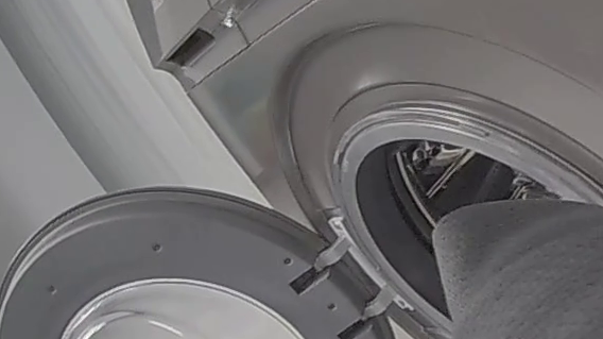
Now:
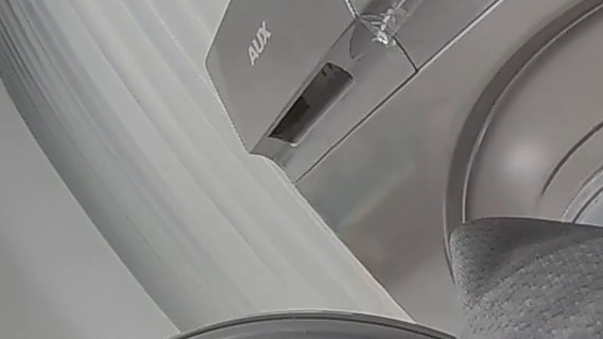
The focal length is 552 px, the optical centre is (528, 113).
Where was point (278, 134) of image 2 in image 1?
[173, 59]
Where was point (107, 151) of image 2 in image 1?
[45, 13]
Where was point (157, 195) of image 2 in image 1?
[90, 59]
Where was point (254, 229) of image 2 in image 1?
[177, 101]
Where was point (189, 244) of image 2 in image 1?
[117, 109]
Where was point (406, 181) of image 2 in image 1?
[252, 107]
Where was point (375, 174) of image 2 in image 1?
[234, 99]
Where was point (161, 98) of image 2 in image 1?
out of view
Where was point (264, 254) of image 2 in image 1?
[186, 125]
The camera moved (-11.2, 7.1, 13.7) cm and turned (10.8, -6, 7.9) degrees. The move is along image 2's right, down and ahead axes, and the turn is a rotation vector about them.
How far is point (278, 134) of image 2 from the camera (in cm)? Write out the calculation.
Match in image 1: (173, 59)
Lens distortion: too large to triangulate
Depth ≈ 37.2 cm
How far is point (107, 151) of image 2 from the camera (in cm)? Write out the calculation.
Match in image 1: (45, 13)
Lens distortion: too large to triangulate
Depth ≈ 218.4 cm
